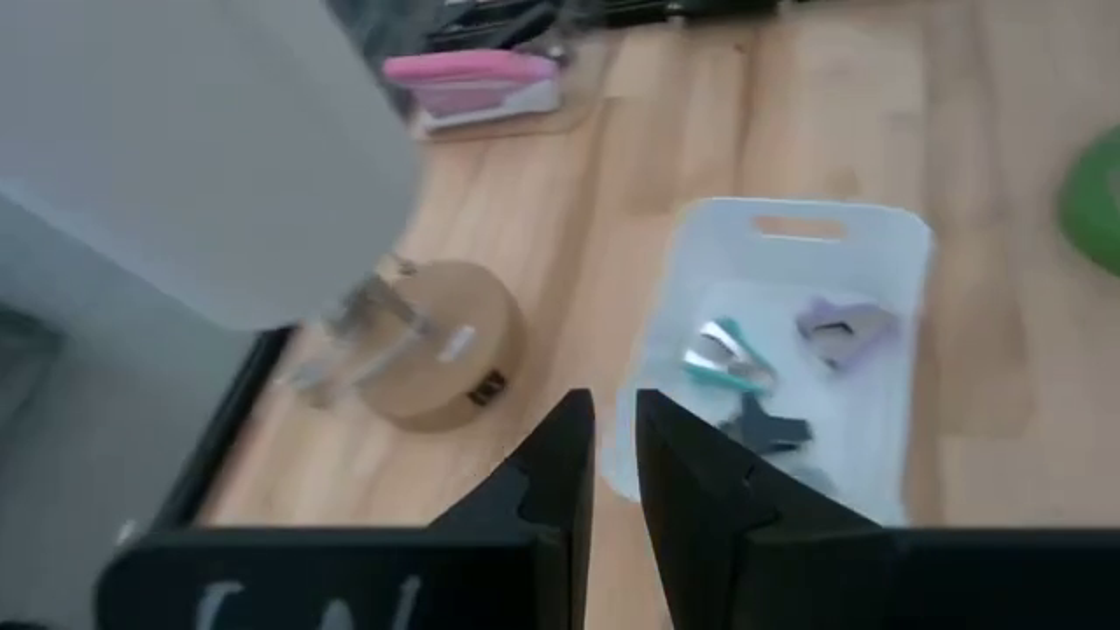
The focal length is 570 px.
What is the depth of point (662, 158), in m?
0.514
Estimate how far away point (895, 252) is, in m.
0.334
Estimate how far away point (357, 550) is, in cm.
3.5
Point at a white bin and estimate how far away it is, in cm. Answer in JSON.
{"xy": [748, 265], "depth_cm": 39.4}
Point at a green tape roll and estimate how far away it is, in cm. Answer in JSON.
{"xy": [1091, 189], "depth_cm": 35.2}
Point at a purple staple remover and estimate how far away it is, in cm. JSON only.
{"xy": [846, 329], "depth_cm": 36.1}
